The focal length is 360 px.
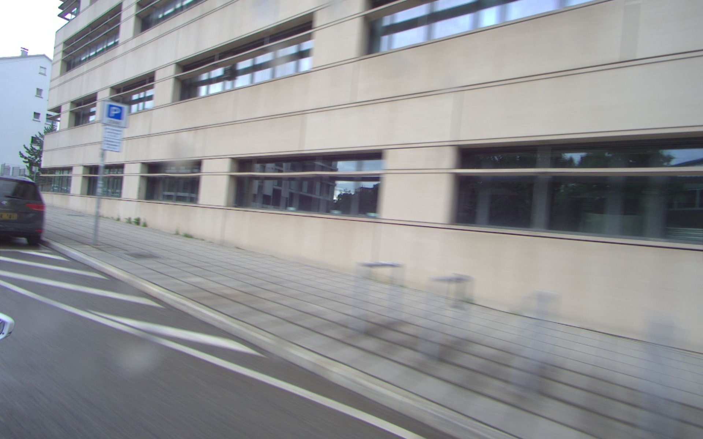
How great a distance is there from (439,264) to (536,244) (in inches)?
79.5

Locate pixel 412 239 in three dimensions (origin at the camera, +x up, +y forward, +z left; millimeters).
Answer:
(-223, 8547, -1399)

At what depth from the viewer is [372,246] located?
9.21 meters

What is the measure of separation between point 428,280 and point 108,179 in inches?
816

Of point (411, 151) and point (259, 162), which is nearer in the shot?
point (411, 151)

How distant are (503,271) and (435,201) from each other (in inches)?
81.6

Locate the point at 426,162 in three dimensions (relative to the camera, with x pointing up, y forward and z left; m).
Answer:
(1.51, 8.43, -1.70)

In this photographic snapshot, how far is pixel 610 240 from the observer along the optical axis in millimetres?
6293

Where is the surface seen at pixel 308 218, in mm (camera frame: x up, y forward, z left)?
(292, 10556, 1290)

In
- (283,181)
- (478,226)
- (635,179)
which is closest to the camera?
(635,179)

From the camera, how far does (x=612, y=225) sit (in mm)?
6758

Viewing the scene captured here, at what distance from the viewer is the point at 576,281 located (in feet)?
21.5

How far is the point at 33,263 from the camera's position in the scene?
715cm

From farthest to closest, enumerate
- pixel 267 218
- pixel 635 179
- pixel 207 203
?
pixel 207 203 → pixel 267 218 → pixel 635 179

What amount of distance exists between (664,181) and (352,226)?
21.1 feet

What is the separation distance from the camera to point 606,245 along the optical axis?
632 cm

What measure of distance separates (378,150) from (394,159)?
656 millimetres

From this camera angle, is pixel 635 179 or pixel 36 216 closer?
pixel 635 179

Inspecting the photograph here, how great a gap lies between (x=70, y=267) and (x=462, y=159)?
8695 mm

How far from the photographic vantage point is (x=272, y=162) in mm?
13225

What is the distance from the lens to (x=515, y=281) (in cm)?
715

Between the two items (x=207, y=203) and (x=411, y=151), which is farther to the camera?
(x=207, y=203)

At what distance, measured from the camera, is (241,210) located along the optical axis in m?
12.5
